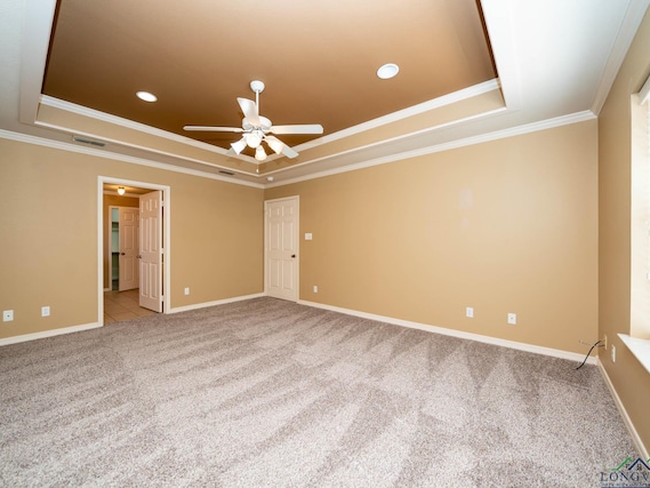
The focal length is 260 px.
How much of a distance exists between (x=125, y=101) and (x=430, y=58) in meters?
3.32

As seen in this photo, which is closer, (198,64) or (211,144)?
(198,64)

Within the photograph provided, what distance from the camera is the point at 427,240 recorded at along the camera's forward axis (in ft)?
12.2

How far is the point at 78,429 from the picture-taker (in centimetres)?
166

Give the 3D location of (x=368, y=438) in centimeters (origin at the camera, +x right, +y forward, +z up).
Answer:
(27, 168, -124)

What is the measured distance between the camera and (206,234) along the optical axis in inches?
192

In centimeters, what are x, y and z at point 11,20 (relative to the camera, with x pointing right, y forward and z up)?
(-194, 151, 138)

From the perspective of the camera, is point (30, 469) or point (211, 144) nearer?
point (30, 469)

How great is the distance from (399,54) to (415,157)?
5.41 feet

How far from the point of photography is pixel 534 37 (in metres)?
1.81

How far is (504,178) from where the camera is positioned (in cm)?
318

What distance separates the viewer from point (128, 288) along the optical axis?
6378 mm

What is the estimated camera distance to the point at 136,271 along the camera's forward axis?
6.55 meters

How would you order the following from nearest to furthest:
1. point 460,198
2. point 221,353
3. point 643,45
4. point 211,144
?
1. point 643,45
2. point 221,353
3. point 460,198
4. point 211,144

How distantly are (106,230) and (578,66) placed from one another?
8627 millimetres

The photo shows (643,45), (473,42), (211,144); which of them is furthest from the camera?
(211,144)

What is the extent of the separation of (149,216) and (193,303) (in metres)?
1.77

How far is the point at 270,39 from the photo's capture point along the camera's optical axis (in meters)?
2.10

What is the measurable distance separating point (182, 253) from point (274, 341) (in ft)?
8.36

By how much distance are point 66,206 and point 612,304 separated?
6.07 m

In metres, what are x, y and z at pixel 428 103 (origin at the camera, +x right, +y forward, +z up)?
(1.19, 3.08, 1.63)

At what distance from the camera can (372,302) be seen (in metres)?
4.23

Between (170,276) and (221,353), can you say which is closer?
(221,353)
